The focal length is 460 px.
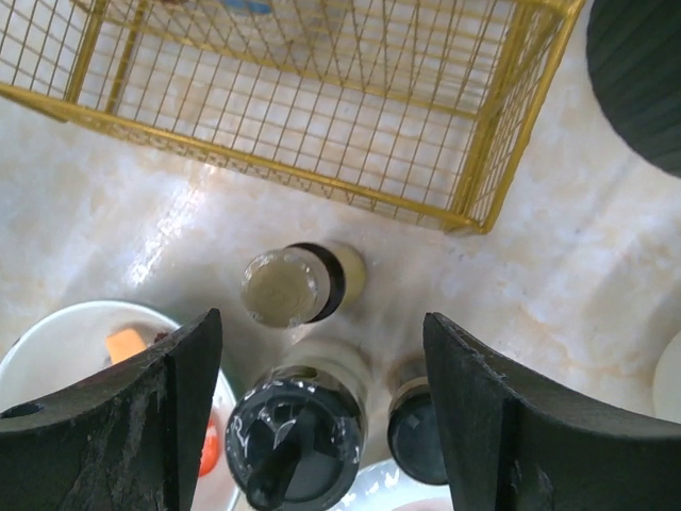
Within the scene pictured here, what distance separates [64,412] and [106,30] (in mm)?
341

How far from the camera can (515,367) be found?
0.324 ft

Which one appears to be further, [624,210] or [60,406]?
[624,210]

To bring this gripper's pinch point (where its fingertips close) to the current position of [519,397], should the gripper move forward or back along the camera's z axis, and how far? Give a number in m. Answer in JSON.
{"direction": "back", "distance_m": 0.068}

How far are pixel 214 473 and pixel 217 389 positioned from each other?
0.065 metres

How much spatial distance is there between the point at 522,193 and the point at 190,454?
0.256 meters

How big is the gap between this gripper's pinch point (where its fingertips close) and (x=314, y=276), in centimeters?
1.7

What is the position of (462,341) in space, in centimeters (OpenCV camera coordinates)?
(3.0, 2.1, 11.4)

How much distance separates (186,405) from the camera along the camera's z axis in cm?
10.9

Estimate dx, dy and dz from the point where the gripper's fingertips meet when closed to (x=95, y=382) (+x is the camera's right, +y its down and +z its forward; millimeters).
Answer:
(-42, 3, -61)

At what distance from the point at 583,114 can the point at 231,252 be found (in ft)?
0.811

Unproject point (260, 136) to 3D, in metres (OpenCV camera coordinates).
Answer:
(-0.055, -0.081, 0.314)

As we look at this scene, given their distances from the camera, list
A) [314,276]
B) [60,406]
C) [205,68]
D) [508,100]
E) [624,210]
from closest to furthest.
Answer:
[60,406] < [314,276] < [508,100] < [624,210] < [205,68]

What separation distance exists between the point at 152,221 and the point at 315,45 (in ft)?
0.543

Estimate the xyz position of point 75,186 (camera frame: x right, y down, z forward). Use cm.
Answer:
(-19.3, -5.0, 32.9)

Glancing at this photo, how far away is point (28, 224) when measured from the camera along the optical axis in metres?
0.333

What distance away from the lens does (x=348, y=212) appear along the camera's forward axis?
0.309 meters

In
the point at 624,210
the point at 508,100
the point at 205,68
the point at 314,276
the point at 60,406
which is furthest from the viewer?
the point at 205,68

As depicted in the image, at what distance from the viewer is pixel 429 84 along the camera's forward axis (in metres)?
0.301

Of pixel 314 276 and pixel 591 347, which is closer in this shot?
pixel 314 276

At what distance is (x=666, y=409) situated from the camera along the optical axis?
9.84 inches

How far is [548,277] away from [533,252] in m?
0.018

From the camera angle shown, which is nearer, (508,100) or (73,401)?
(73,401)

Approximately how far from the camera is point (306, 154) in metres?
0.311

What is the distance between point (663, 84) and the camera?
0.738 feet

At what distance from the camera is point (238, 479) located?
20.2cm

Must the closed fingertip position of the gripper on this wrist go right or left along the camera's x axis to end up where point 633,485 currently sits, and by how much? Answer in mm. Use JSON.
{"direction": "right", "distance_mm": 39}
